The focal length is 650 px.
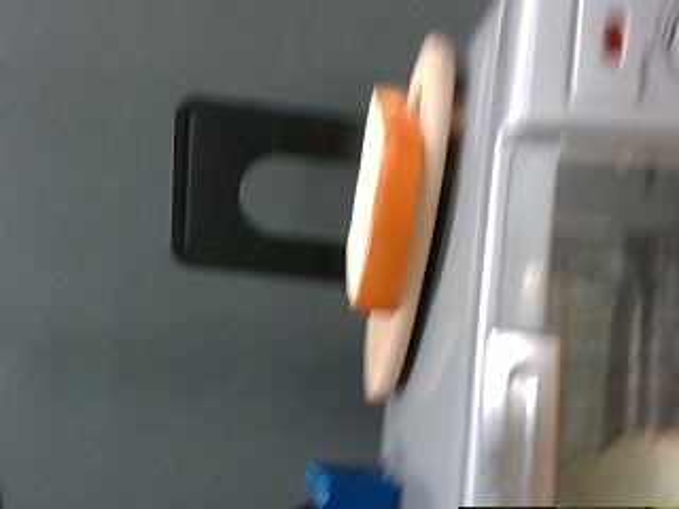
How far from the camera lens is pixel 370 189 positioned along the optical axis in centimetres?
31.3

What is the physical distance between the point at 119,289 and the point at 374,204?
33.1cm

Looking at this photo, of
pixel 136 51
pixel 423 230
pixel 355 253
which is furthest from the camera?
pixel 136 51

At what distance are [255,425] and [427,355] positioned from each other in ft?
1.011

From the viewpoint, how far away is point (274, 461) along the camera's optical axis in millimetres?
580

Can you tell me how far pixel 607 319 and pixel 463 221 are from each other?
6.9cm

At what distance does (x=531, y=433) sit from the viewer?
0.183 meters

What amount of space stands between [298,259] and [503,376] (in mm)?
265

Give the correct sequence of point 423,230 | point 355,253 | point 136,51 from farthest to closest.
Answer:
1. point 136,51
2. point 355,253
3. point 423,230

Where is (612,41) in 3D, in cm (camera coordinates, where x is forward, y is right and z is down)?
(24.9, 10.0, -8.1)

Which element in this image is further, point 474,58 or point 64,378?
point 64,378

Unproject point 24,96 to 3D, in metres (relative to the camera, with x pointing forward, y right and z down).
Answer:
(0.518, -0.258, -0.124)

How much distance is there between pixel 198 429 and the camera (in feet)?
1.867

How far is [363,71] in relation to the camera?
53.1cm

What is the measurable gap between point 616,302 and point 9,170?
47.1 cm

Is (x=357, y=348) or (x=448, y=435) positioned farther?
(x=357, y=348)

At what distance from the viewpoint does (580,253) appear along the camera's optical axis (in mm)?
246

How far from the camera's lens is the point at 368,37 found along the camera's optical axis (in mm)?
529

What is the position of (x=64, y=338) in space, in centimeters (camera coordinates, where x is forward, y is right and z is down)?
(54.8, -24.0, 7.1)

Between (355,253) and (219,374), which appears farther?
(219,374)

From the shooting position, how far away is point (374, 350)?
1.228ft

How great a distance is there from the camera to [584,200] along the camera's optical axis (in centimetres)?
24.6
